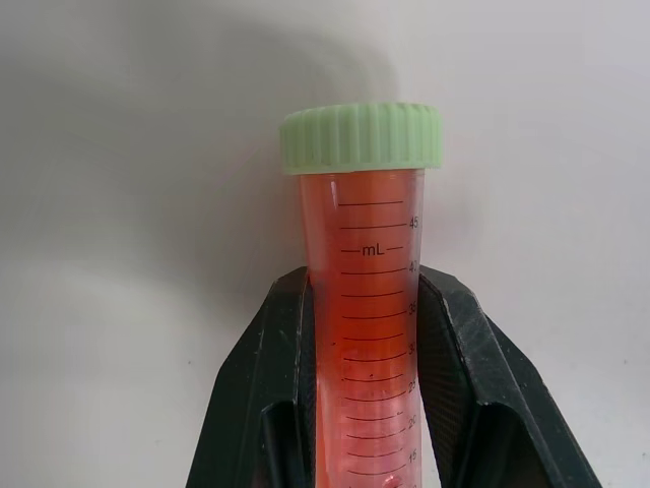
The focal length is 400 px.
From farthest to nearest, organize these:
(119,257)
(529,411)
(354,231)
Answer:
(119,257) → (354,231) → (529,411)

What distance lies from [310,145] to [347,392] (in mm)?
54

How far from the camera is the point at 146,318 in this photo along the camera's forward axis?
0.337 feet

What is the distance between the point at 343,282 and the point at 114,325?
62mm

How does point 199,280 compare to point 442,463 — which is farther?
point 199,280

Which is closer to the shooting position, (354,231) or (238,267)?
(354,231)

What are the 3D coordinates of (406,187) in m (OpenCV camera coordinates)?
(0.016, -0.012, 0.079)

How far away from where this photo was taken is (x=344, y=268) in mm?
82

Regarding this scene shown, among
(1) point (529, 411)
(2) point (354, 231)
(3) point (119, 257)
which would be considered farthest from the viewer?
(3) point (119, 257)

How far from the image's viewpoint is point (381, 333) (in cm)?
8.5

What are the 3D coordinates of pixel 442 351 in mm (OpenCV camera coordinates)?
(21, 18, 71)

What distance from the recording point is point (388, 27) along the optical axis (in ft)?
0.323

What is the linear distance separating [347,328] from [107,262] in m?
0.062

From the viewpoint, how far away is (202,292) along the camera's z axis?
0.104 metres

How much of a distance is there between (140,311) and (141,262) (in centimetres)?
1.3

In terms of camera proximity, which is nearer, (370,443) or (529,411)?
(529,411)

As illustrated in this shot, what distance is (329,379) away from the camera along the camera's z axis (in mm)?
92

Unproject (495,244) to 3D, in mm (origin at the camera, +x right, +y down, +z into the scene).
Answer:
(49, -1, 116)

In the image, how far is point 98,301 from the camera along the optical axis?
0.100m

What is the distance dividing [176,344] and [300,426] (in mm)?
56

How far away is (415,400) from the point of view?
0.309ft

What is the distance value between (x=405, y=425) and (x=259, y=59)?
9.3 cm

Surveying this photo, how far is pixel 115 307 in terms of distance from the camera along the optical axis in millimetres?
101
